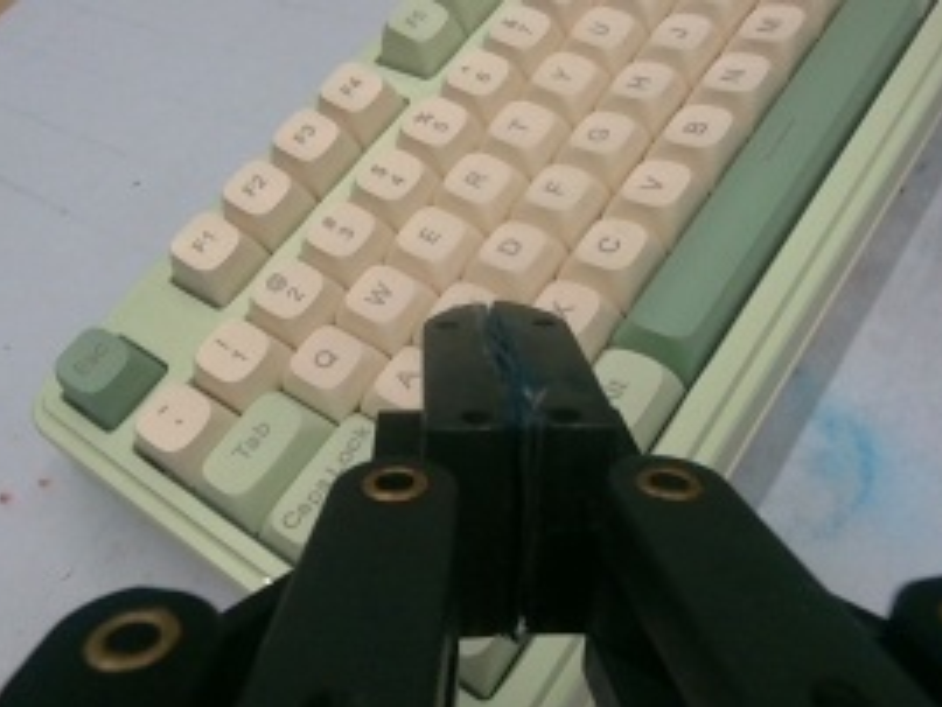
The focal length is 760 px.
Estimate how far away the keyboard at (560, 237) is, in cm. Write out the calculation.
Physical size ≈ 20.0 cm
Edges: (58, 362), (918, 149)
Apparent size = √((918 − 58)² + (362 − 149)²) = 886 px
Distance = focal length × physical size ÷ apparent size = 760 × 20.0 ÷ 886 = 17.2 cm
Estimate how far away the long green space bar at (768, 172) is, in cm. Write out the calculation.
Physical size ≈ 1.6 cm
Edges: (742, 154), (806, 197)
Apparent size = √((806 − 742)² + (197 − 154)²) = 77 px
Distance = focal length × physical size ÷ apparent size = 760 × 1.6 ÷ 77 = 15.8 cm
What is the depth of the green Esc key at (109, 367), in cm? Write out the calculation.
Physical size ≈ 1.7 cm
Edges: (80, 407), (128, 342)
Apparent size = √((128 − 80)² + (407 − 342)²) = 81 px
Distance = focal length × physical size ÷ apparent size = 760 × 1.7 ÷ 81 = 16.0 cm
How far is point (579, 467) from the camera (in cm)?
8.6
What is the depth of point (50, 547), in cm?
19.4
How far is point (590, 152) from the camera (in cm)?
17.4
